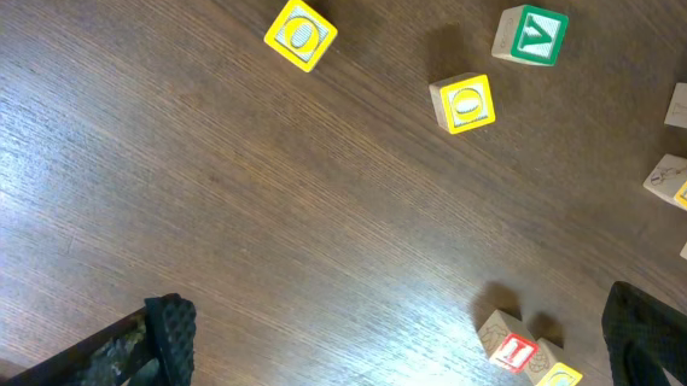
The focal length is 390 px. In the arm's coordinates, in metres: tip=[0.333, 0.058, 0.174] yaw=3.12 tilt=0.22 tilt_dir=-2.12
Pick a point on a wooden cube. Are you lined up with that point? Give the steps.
Wooden cube: at (682, 181)
Spot straight below the gripper: (356, 154)
Offset right in the picture ≈ 0.231 m
Offset up in the picture ≈ -0.017 m
Picture right, in the arm's axes = (cos(yaw), sin(yaw)) = (cos(3.12), sin(3.12)) = (-1.000, 0.022)
Picture up, in the arm's axes = (-sin(yaw), cos(yaw)) = (-0.022, -1.000)
Move = offset right * picture right + offset up * picture up = 0.231 * (-1.000, 0.022) + (-0.017) * (-0.022, -1.000) = (-0.231, 0.022) m
New position = tip + move = (0.333, 0.058) + (-0.231, 0.022) = (0.102, 0.080) m
Distance to move = sqrt((-0.231)^2 + 0.022^2) = 0.232 m
Lined up (within 0.02 m)? 0.232 >= 0.02, so no
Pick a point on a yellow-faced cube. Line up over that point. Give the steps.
Yellow-faced cube: at (302, 34)
Spot straight below the gripper: (356, 154)
Offset right in the picture ≈ -0.031 m
Offset up in the picture ≈ 0.075 m
Picture right, in the arm's axes = (cos(yaw), sin(yaw)) = (cos(3.12), sin(3.12)) = (-1.000, 0.022)
Picture up, in the arm's axes = (-sin(yaw), cos(yaw)) = (-0.022, -1.000)
Move = offset right * picture right + offset up * picture up = -0.031 * (-1.000, 0.022) + 0.075 * (-0.022, -1.000) = (0.029, -0.076) m
New position = tip + move = (0.333, 0.058) + (0.029, -0.076) = (0.362, -0.018) m
Distance to move = sqrt(0.029^2 + (-0.076)^2) = 0.081 m
Lined up to begin with (within 0.02 m)? 0.081 >= 0.02, so no
